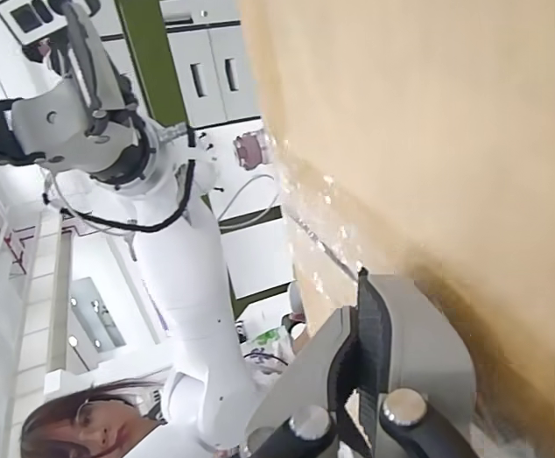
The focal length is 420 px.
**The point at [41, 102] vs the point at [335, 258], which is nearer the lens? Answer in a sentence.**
Pretty sure it's the point at [335, 258].

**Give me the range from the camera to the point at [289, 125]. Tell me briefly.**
18.0 centimeters or so.

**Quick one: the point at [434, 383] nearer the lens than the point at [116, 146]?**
yes

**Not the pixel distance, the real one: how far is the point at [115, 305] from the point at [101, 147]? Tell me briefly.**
approx 603.7 centimeters

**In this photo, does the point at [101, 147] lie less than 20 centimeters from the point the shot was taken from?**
no

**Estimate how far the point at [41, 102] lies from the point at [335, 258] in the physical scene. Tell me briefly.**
26.5 centimeters or so.

